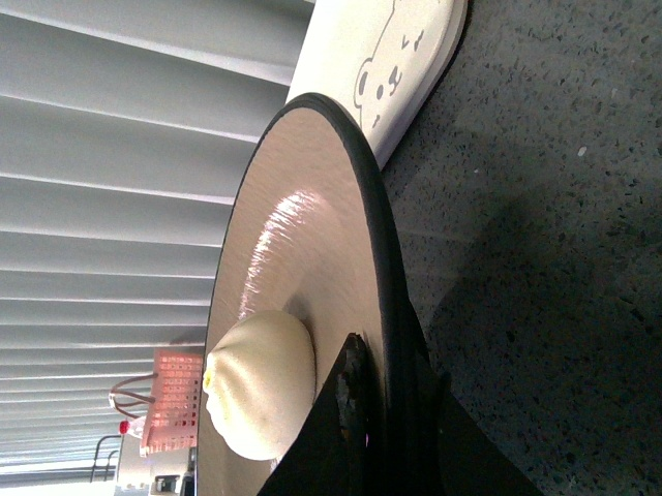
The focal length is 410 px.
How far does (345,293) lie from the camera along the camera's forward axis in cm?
14.0

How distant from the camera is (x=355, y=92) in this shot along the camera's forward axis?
12.09 inches

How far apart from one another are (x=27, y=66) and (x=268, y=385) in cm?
53.5

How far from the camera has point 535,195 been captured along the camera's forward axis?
138 millimetres

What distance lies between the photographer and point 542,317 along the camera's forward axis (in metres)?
0.13

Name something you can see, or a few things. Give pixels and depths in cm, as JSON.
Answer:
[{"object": "bun", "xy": [264, 382], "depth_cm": 15.1}]

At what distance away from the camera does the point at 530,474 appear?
12.7 centimetres

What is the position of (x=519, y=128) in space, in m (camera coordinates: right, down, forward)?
(0.068, -0.045, 0.148)

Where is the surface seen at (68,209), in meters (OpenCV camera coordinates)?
(-0.450, -0.075, 0.700)

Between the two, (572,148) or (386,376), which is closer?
(386,376)

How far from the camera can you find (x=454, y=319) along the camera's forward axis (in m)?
0.17

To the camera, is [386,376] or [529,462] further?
[529,462]

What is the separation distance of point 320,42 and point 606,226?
38.1 cm

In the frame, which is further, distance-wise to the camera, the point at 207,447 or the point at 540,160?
the point at 207,447

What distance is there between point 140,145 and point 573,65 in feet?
2.10

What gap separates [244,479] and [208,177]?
564 millimetres

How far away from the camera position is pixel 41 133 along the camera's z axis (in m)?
0.58

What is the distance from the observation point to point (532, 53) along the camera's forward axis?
5.76 inches
